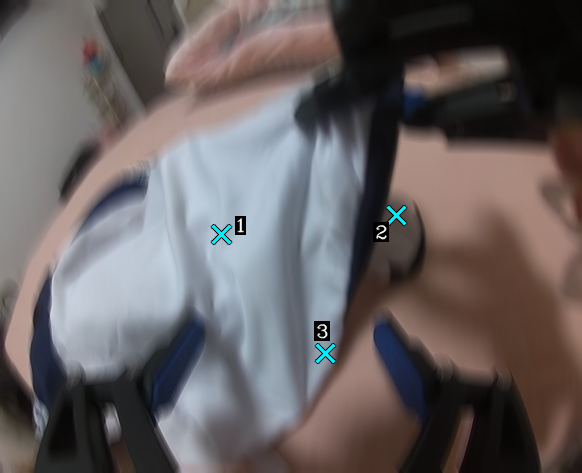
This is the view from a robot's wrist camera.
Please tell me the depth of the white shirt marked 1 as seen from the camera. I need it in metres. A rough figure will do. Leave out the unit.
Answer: 0.12
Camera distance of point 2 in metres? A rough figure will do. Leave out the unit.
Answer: 0.15
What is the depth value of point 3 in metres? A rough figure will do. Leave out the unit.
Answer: 0.12
